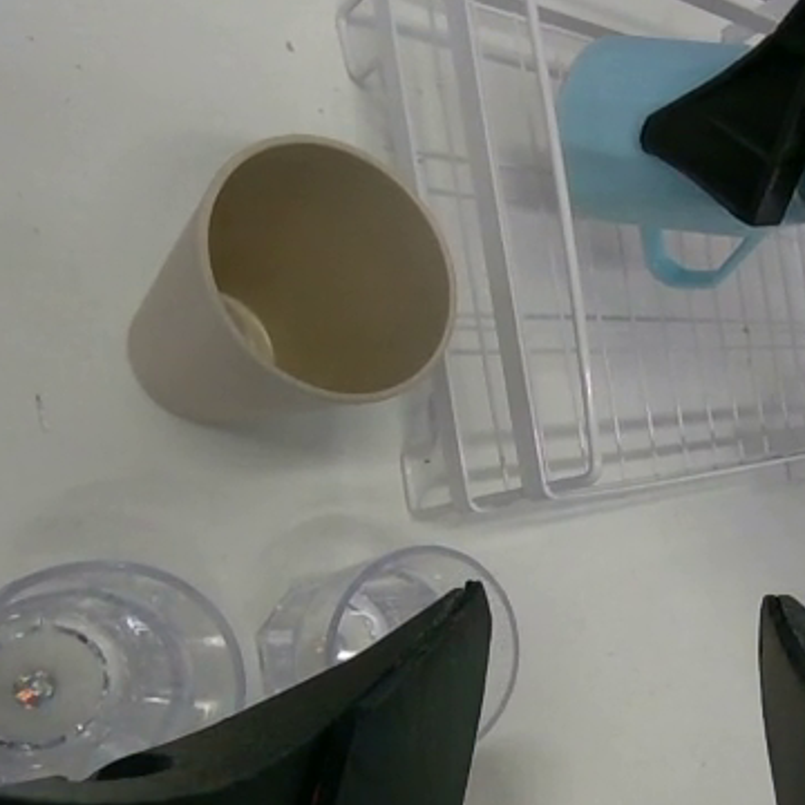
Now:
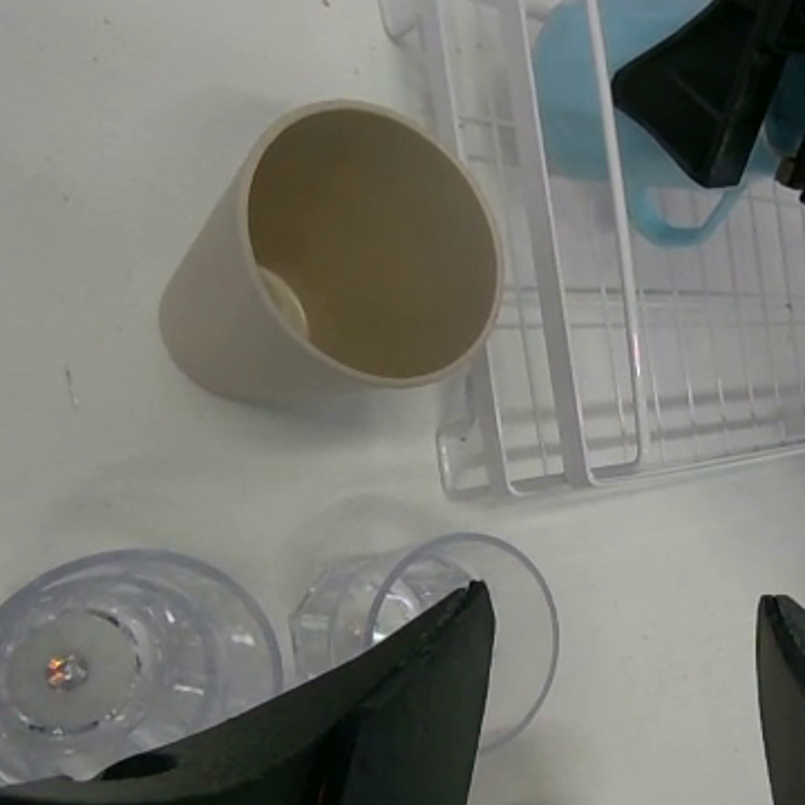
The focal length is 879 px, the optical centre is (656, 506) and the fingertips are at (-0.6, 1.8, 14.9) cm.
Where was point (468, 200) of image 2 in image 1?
[422, 228]
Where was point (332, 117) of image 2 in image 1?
[289, 150]
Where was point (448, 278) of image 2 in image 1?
[404, 301]
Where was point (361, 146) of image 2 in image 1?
[318, 178]
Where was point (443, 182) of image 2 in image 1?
[399, 212]
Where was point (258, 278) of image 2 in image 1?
[220, 304]
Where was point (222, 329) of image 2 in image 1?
[187, 354]
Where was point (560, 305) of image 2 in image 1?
[515, 328]
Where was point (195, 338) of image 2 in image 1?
[162, 364]
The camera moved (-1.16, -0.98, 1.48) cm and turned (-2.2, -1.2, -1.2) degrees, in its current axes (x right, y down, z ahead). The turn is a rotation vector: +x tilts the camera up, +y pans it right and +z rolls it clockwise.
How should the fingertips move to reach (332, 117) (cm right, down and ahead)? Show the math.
Match in image 1: (289, 150)
Lens distortion: small
With the camera's turn undone = (289, 150) rotated by (2.2, 1.2, 1.2) degrees = (312, 106)
Parallax in x = 312 - 332 = -20 px
Pixels from centre = 312 - 656 = -344 px
Depth = (focal length · move right - pixels from centre · move ahead) / parallax = (879 · (-1.16) - (-344) · 1.48) / (-20) = (-1019.64 - (-509.12)) / (-20) = -510.52 / (-20) = 25.5 cm
Right of the camera ≈ -9.6 cm
Down from the camera ≈ -11.5 cm
From the fingertips = (right, down, depth) - fingertips = (-9.6, -11.5, 25.5) - (-0.6, 1.8, 14.9) = (-9.0, -13.3, 10.6) cm
Would closing now pinch that exact spot? no
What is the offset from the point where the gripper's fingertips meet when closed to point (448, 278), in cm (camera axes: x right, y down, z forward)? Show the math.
Match in image 1: (404, 301)
Lens distortion: small
With the camera's turn undone = (404, 301) rotated by (2.2, 1.2, 1.2) degrees = (426, 261)
Parallax in x = 426 - 448 = -22 px
Pixels from centre = 426 - 656 = -230 px
Depth = (focal length · move right - pixels from centre · move ahead) / parallax = (879 · (-1.16) - (-230) · 1.48) / (-22) = (-1019.64 - (-340.4)) / (-22) = -679.24 / (-22) = 30.9 cm
Right of the camera = (x - centre x) · depth / focal length = (448 - 656) · 30.9 / 879 = -7.3 cm
Down from the camera = (y - centre y) · depth / focal length = (278 - 506) · 30.9 / 879 = -8.0 cm
From the fingertips = (right, down, depth) - fingertips = (-7.3, -8.0, 30.9) - (-0.6, 1.8, 14.9) = (-6.7, -9.8, 16.0) cm
Would closing now pinch that exact spot? no
